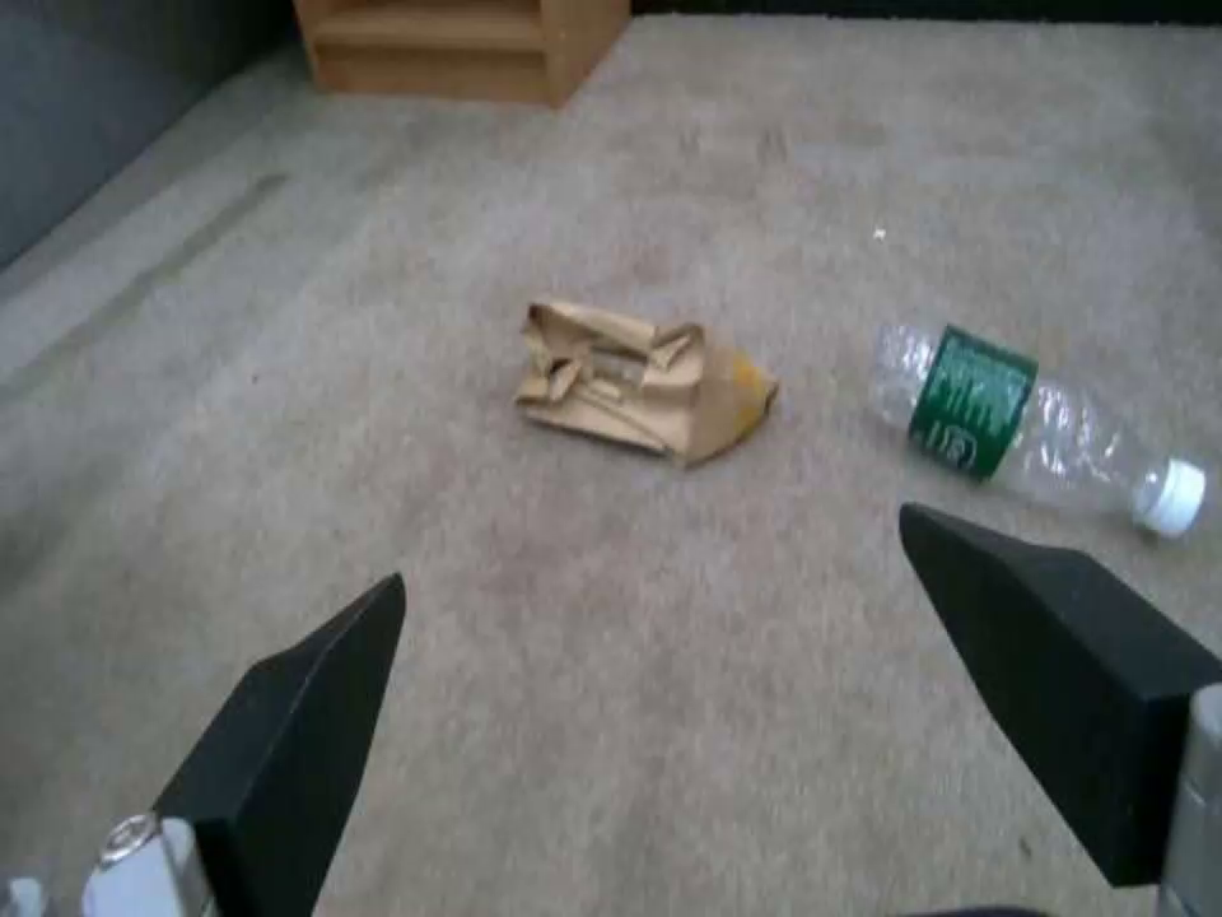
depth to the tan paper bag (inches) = 16.1
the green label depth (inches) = 13.7
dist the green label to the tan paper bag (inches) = 8.5
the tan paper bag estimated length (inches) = 6.5
